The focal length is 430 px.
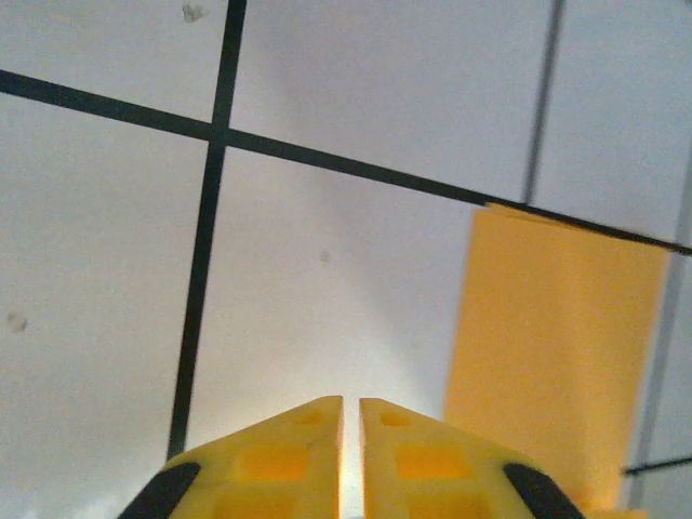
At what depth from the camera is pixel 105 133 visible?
0.085 metres

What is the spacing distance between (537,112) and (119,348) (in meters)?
0.139

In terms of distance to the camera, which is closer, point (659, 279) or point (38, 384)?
point (38, 384)

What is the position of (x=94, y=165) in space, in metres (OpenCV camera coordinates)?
(-0.050, -0.019, 0.085)

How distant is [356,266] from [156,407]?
0.191ft

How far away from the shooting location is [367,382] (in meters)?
0.119

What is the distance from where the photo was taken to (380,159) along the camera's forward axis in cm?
11.4

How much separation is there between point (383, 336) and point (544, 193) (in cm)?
7.6

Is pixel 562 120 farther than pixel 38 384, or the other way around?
pixel 562 120

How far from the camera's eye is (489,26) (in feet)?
0.414

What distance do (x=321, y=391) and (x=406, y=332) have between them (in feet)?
0.097

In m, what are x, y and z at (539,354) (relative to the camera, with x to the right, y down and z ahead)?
(0.069, 0.033, 0.151)

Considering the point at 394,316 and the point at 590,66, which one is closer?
the point at 394,316

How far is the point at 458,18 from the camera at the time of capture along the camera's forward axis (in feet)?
0.397

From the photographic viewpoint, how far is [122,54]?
85mm

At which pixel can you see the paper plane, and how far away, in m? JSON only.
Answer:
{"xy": [550, 345], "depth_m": 0.153}

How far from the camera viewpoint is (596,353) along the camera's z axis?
0.166 metres

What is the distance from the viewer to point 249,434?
7.4cm
